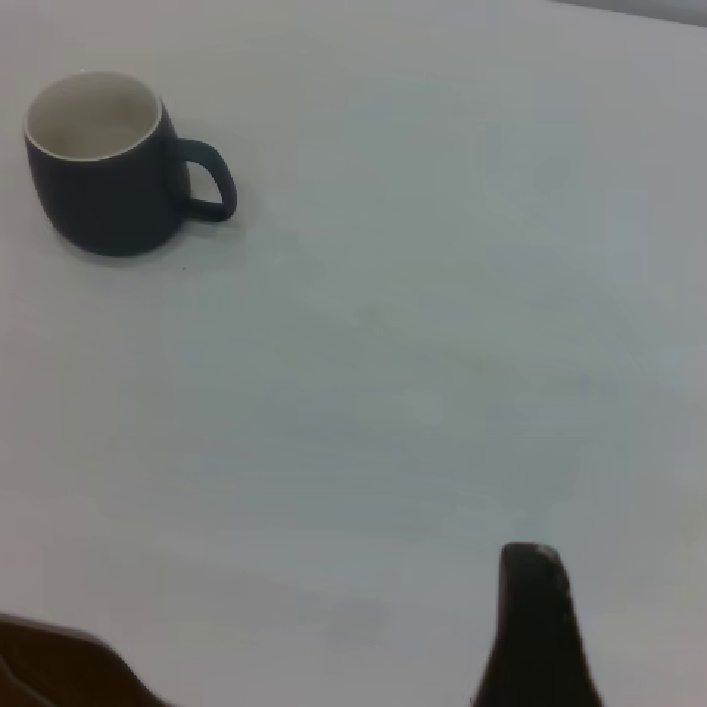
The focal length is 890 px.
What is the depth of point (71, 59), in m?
0.692
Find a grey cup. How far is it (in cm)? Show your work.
Pixel: (105, 183)
Opposite edges: (88, 73), (159, 246)
Span in pixels = √((159 − 88)² + (246 − 73)²) = 187 px
Real span ≈ 11.4 cm
Distance = focal length × real span / span in pixels = 890 × 11.4 / 187 = 54.3 cm
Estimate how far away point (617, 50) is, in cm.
70.6
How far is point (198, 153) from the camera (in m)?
0.552
